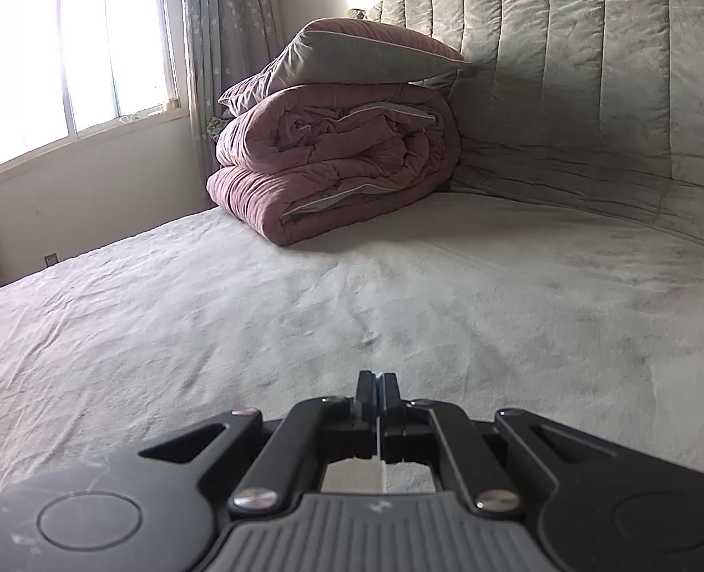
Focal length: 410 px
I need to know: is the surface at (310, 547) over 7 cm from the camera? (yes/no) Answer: no
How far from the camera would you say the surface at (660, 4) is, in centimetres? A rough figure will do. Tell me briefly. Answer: The camera depth at the surface at (660, 4) is 41 cm.
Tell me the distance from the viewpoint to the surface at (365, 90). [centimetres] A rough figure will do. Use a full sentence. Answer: The surface at (365, 90) appears at a camera distance of 82 cm.
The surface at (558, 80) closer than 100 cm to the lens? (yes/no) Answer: yes
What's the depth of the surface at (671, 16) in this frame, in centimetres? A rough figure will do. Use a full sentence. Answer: From the lens, the surface at (671, 16) is about 40 cm away.
